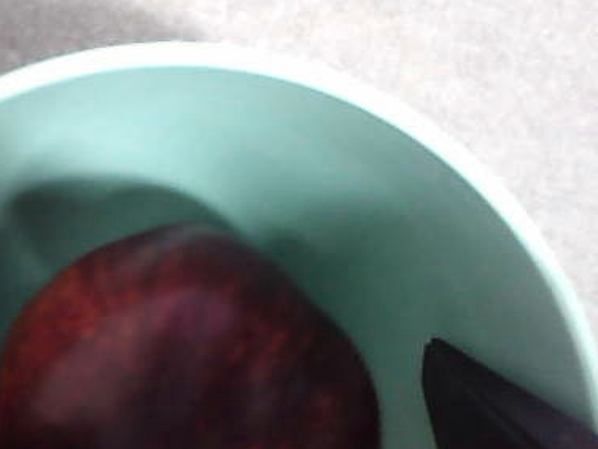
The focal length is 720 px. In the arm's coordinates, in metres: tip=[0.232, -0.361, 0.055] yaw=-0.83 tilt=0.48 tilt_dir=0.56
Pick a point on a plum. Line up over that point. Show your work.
Plum: pixel (183, 402)
Where the gripper would land: (213, 364)
Offset right in the picture ≈ -0.007 m
Offset up in the picture ≈ -0.002 m
Picture right, in the arm's axes = (cos(yaw), sin(yaw)) = (cos(-0.83), sin(-0.83)) = (0.675, -0.738)
Picture up, in the arm's axes = (-sin(yaw), cos(yaw)) = (0.738, 0.675)
Move = offset right × picture right + offset up × picture up = -0.007 × (0.675, -0.738) + (-0.002) × (0.738, 0.675) = (-0.006, 0.004) m
New position = tip + move = (0.232, -0.361) + (-0.006, 0.004) = (0.226, -0.357) m
Length of the move = √((-0.006)² + 0.004²) = 0.007 m
Lined up before moving (within 0.02 m)? 0.007 < 0.02, so yes
